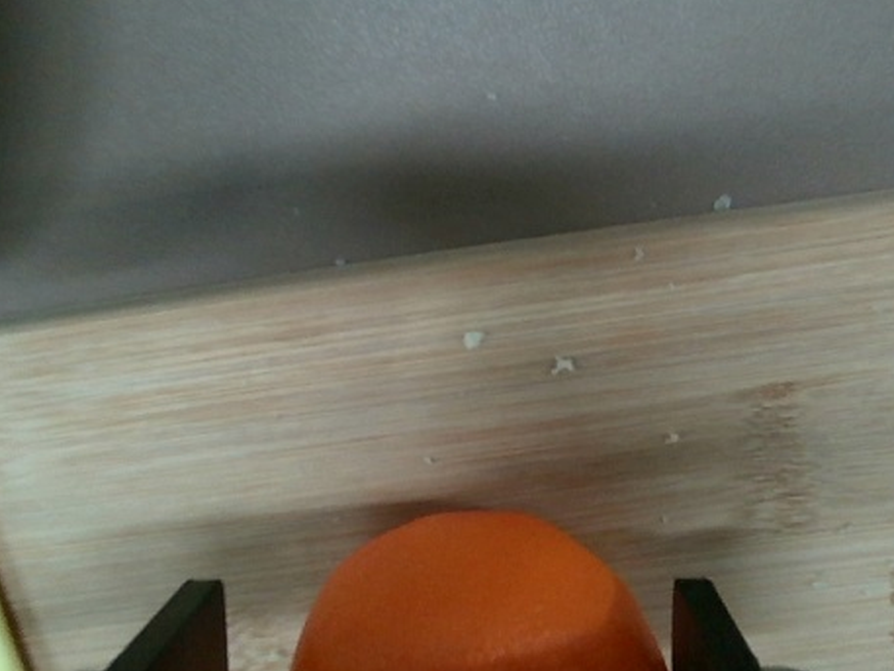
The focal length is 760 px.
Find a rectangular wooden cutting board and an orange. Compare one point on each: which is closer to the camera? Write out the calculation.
Rectangular wooden cutting board: at (773, 403), depth ≈ 16.0 cm
Orange: at (474, 642), depth ≈ 12.5 cm
Comparison: 12.5 < 16.0
Closer to the camera: orange
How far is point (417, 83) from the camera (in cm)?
15.5
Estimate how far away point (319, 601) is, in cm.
14.3
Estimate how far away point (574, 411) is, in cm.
16.1
